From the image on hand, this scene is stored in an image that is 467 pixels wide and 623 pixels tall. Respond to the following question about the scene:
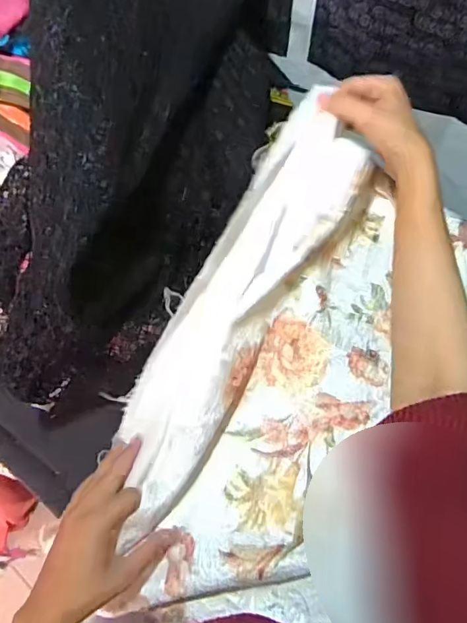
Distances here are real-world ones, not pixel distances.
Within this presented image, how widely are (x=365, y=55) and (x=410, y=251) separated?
339 mm

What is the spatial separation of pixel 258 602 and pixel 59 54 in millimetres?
478

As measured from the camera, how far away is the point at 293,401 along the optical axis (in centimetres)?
48.2

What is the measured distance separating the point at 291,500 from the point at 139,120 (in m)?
0.359

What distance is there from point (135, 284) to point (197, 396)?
0.409ft

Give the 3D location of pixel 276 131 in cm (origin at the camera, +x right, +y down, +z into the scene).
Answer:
(4.0, -16.7, 46.4)

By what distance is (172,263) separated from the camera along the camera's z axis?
51.4 cm

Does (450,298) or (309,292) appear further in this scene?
(309,292)

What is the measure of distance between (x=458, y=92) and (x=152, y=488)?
1.902 feet

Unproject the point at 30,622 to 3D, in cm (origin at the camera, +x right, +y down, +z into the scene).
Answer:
(-16.3, 25.0, 40.0)

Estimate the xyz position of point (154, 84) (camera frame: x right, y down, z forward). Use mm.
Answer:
(-68, -196, 432)

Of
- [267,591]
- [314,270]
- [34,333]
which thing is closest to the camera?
[34,333]

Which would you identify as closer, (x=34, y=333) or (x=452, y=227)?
(x=34, y=333)

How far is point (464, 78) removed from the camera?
1.971ft

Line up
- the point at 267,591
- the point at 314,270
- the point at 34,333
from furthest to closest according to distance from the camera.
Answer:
the point at 314,270 > the point at 267,591 > the point at 34,333

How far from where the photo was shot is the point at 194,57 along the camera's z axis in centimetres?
47.2

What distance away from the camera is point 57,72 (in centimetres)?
37.7

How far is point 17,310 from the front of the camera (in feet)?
1.207

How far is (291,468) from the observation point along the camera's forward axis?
46.2 centimetres

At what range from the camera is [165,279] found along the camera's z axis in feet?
1.681

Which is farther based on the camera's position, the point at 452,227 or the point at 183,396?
the point at 452,227

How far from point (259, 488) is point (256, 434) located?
5.0 cm

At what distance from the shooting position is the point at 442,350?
1.255 ft
